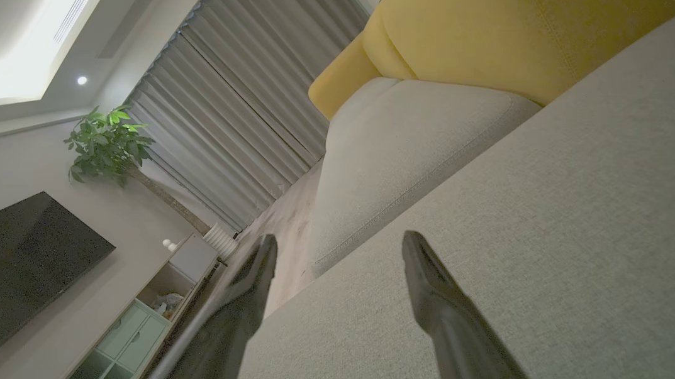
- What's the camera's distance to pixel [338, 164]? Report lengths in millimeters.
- around 1032 mm
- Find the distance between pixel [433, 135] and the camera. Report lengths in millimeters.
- around 633 mm
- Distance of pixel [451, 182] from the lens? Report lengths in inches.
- around 16.3 in
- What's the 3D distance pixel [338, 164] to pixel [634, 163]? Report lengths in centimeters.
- around 83.8 cm
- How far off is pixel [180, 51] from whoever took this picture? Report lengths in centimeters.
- around 353.6 cm
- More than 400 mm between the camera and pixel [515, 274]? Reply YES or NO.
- NO
